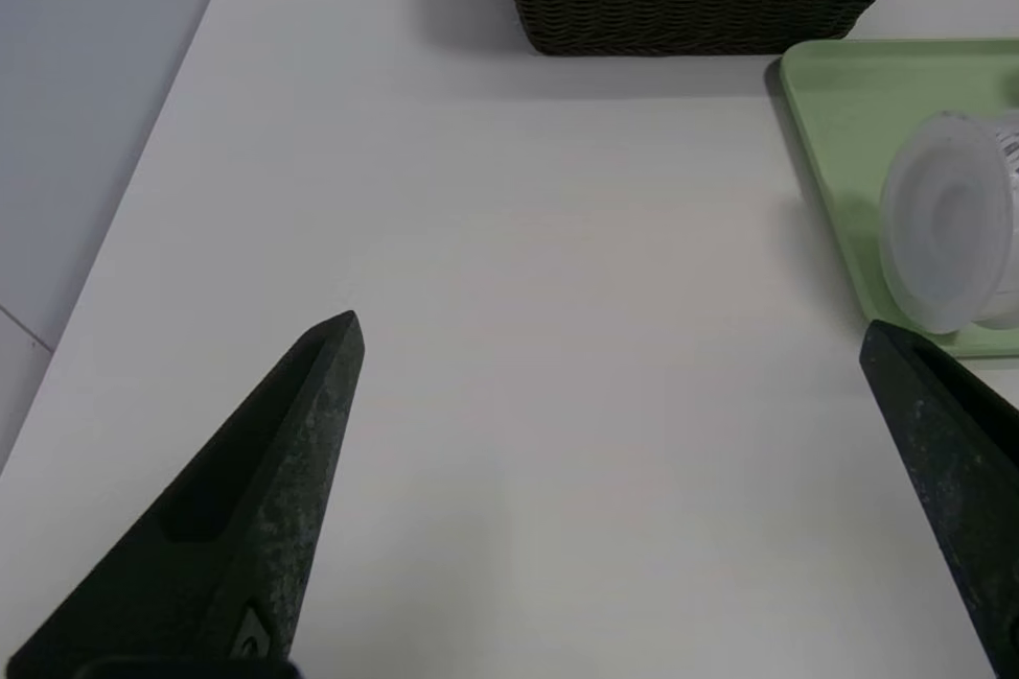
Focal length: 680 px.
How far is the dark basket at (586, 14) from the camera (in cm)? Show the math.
Real size: about 23.1 cm
Edge pixels: (519, 15), (858, 15)
Size in pixels = 858 - 519 = 339 px
Distance = focal length * real size / size in pixels = 680 * 23.1 / 339 = 46.3 cm
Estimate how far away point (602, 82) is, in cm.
46.8
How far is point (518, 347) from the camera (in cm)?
34.7
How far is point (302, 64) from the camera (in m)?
0.479
